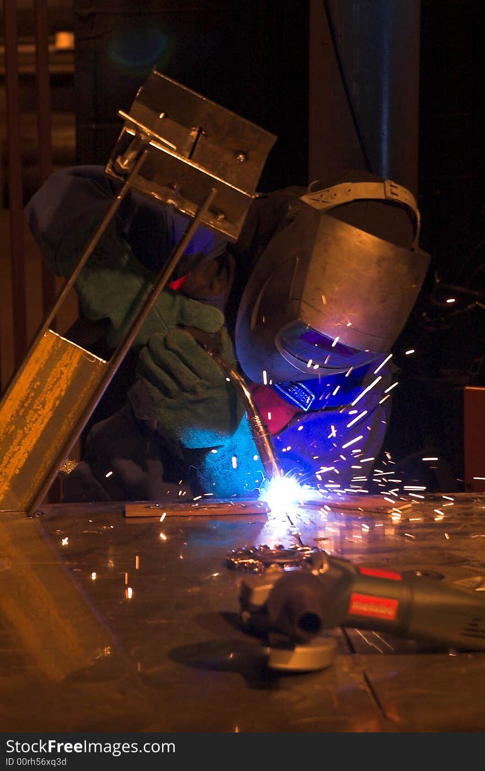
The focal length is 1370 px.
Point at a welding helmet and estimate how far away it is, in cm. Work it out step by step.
Pixel: (332, 283)
Edge pixels: (257, 381), (403, 187)
Apparent size = sqrt((403 - 257)**2 + (381 - 187)**2) = 243 px
True size ~ 32.3 cm
Depth = focal length * true size / apparent size = 1370 * 32.3 / 243 = 182.1 cm
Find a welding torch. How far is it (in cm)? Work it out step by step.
Pixel: (247, 399)
Edge pixels: (194, 327), (279, 475)
Apparent size = sqrt((279 - 194)**2 + (475 - 327)**2) = 171 px
True size ~ 22.2 cm
Depth = focal length * true size / apparent size = 1370 * 22.2 / 171 = 177.9 cm
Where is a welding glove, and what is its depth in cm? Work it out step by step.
Pixel: (127, 289)
Edge pixels: (61, 248), (216, 331)
Apparent size = sqrt((216 - 61)**2 + (331 - 248)**2) = 176 px
True size ~ 23.4 cm
Depth = focal length * true size / apparent size = 1370 * 23.4 / 176 = 182.1 cm
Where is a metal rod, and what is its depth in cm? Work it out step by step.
Pixel: (125, 341)
Edge pixels: (32, 514), (214, 187)
Apparent size = sqrt((214 - 32)**2 + (514 - 187)**2) = 374 px
True size ~ 45.1 cm
Depth = focal length * true size / apparent size = 1370 * 45.1 / 374 = 165.2 cm
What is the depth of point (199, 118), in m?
1.68
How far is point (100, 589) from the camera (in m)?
1.40
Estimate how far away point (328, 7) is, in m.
2.50
